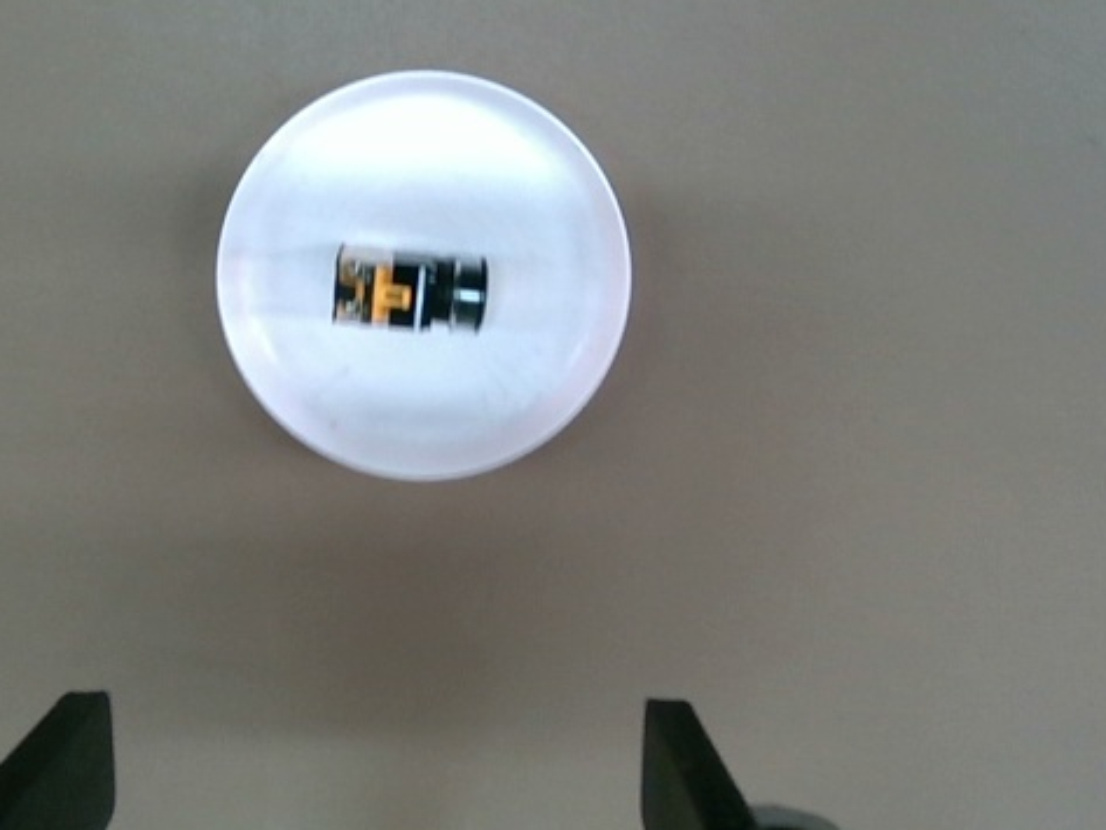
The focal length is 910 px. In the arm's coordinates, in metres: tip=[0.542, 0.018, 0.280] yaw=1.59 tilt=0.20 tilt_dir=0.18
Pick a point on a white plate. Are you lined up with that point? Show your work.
White plate: at (298, 389)
Going straight down, the gripper lands at: (396, 337)
Offset right in the picture ≈ -0.047 m
Offset up in the picture ≈ -0.024 m
Picture right, in the arm's axes = (cos(yaw), sin(yaw)) = (cos(1.59), sin(1.59)) = (-0.019, 1.000)
Picture up, in the arm's axes = (-sin(yaw), cos(yaw)) = (-1.000, -0.019)
Move = offset right × picture right + offset up × picture up = -0.047 × (-0.019, 1.000) + (-0.024) × (-1.000, -0.019) = (0.025, -0.047) m
Target = tip + move = (0.542, 0.018) + (0.025, -0.047) = (0.567, -0.029) m
Length of the move = √(0.025² + (-0.047)²) = 0.053 m
Lined up (within 0.02 m)? 0.053 ≥ 0.02, so no
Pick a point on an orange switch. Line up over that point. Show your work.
Orange switch: at (405, 288)
Going straight down, the gripper lands at: (396, 337)
Offset right in the picture ≈ 0.006 m
Offset up in the picture ≈ 0.031 m
Picture right, in the arm's axes = (cos(yaw), sin(yaw)) = (cos(1.59), sin(1.59)) = (-0.019, 1.000)
Picture up, in the arm's axes = (-sin(yaw), cos(yaw)) = (-1.000, -0.019)
Move = offset right × picture right + offset up × picture up = 0.006 × (-0.019, 1.000) + 0.031 × (-1.000, -0.019) = (-0.031, 0.005) m
Target = tip + move = (0.542, 0.018) + (-0.031, 0.005) = (0.511, 0.023) m
Length of the move = √((-0.031)² + 0.005²) = 0.031 m
Lined up to begin with (within 0.02 m)? 0.031 ≥ 0.02, so no
